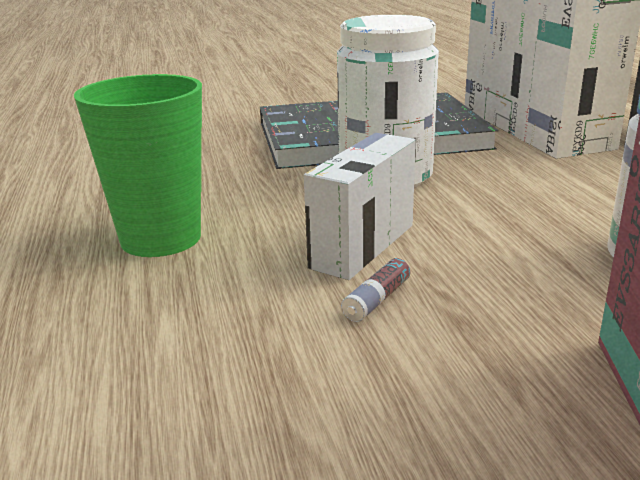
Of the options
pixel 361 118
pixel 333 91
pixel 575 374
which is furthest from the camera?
pixel 333 91

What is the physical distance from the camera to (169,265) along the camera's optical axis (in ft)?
1.37

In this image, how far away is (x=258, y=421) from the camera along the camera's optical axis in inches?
11.45

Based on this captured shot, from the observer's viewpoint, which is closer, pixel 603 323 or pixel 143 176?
pixel 603 323

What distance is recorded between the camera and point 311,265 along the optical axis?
15.92 inches

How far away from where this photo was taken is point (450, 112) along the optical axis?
627 mm

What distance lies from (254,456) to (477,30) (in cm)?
49.7

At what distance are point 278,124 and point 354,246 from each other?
9.85 inches

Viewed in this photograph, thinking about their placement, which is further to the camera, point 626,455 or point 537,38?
point 537,38

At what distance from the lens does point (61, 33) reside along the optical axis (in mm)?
1164

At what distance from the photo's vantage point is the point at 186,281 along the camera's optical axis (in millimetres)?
399

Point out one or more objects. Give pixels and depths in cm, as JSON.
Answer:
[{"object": "cup", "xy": [148, 158], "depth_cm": 39.1}, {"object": "battery", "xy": [375, 290], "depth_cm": 35.9}]

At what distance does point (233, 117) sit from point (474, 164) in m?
0.26

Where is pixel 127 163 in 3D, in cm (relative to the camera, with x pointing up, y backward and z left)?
(4.3, -39.2, 10.9)

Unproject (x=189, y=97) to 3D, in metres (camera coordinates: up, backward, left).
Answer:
(0.081, -0.391, 0.074)

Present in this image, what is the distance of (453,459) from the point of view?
0.27 meters

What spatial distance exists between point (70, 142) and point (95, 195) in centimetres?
14.2

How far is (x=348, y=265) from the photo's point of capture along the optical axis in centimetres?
38.9
